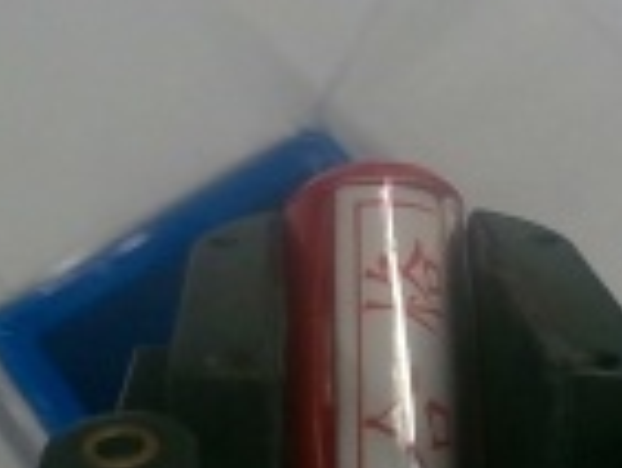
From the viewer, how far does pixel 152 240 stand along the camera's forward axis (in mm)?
187

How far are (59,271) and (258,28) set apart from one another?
0.267ft

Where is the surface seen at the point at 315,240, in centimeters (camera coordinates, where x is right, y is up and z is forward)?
(0.0, -0.1, 10.7)

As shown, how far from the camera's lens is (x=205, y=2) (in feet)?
0.792

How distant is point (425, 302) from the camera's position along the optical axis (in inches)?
3.92

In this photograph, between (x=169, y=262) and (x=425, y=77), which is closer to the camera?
(x=169, y=262)

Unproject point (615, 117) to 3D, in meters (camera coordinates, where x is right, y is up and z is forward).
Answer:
(0.071, 0.027, 0.225)

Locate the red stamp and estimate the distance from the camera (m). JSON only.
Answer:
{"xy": [372, 377], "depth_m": 0.095}

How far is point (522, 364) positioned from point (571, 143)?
0.154m

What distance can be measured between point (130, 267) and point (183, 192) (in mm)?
34

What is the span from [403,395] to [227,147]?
0.439 feet

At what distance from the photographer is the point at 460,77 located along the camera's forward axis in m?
0.237

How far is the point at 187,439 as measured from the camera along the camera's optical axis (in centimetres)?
7.2

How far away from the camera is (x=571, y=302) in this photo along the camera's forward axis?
8.7 centimetres

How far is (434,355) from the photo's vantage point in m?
0.097

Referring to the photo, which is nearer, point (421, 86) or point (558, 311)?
point (558, 311)

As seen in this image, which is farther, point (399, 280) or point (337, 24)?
point (337, 24)

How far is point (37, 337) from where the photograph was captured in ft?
0.574
